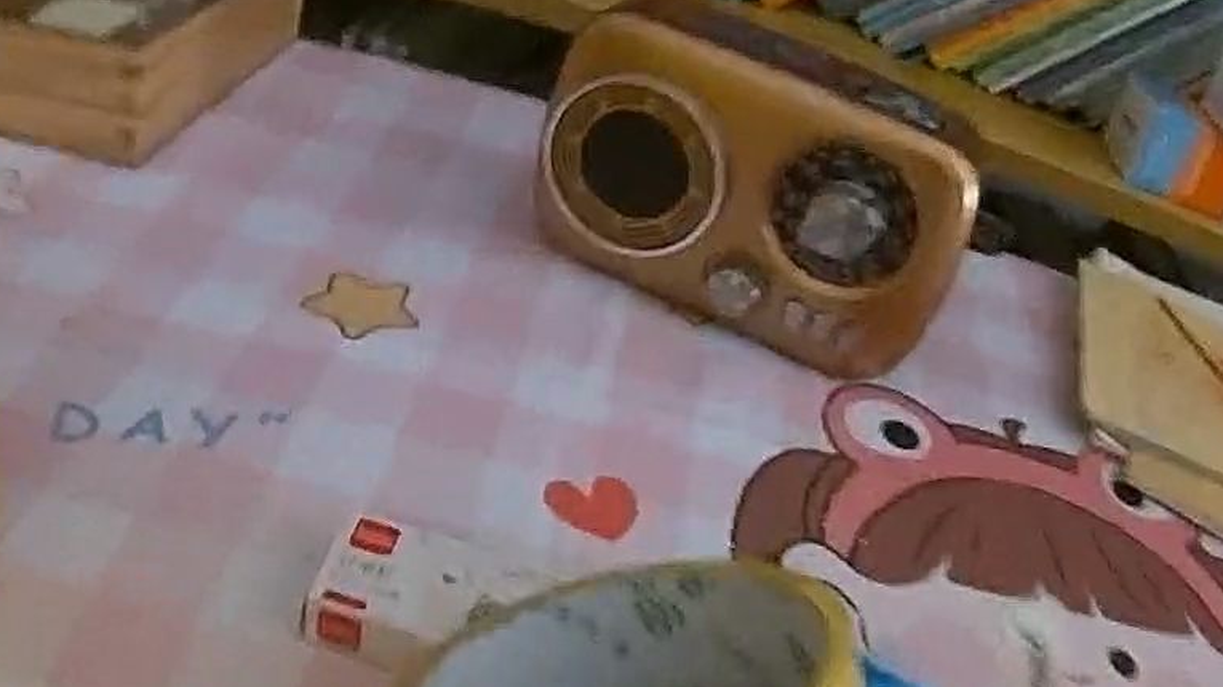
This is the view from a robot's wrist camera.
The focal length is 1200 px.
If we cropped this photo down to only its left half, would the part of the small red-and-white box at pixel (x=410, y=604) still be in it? yes
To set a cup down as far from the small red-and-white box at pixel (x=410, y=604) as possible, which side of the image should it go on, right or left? right
